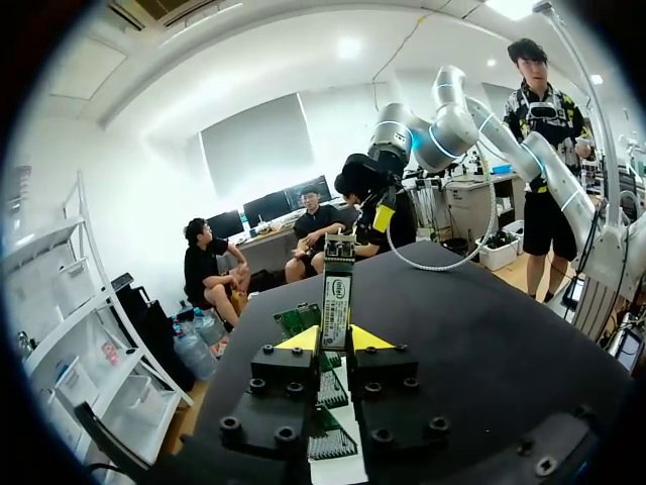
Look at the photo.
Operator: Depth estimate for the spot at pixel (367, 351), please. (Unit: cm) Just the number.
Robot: 8.3
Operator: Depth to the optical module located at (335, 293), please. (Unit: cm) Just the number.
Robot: 11.2
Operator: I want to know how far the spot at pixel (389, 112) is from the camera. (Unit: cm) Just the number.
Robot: 43.2
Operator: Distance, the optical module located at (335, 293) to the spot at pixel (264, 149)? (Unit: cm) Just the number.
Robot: 297.5
